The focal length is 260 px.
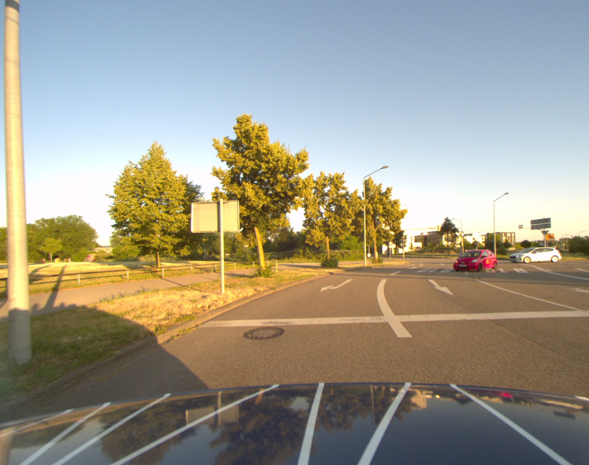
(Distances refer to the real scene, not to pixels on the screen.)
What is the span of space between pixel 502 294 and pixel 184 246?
18.4 meters

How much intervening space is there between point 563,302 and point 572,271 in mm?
11616

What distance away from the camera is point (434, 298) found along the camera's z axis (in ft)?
25.0

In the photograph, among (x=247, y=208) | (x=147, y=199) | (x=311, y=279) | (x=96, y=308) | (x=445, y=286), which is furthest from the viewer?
(x=147, y=199)

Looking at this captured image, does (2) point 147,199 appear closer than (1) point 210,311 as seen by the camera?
No

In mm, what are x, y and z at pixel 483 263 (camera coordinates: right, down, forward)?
(12594, 2039, 15549)

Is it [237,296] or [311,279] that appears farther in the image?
[311,279]

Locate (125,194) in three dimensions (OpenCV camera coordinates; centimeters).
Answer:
(-1015, -220, 1714)

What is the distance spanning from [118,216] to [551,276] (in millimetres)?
24593

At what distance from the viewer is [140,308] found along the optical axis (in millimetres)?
8084

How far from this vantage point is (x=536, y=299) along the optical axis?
668 centimetres

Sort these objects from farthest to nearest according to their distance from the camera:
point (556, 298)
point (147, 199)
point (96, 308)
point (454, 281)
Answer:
1. point (147, 199)
2. point (454, 281)
3. point (96, 308)
4. point (556, 298)

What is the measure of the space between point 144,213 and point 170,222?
1.59 m

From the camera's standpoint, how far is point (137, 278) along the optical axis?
17.0 metres

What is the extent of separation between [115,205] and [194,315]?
1377 cm

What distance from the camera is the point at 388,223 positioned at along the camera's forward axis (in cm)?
3234

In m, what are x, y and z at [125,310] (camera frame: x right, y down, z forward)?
(-4.86, 2.30, 7.90)

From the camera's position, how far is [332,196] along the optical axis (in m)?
22.6

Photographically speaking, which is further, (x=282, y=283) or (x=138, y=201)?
(x=138, y=201)

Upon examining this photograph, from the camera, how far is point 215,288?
488 inches

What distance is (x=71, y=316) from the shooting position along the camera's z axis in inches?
290

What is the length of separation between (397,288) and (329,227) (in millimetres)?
14493

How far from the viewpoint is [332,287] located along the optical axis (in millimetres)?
11289
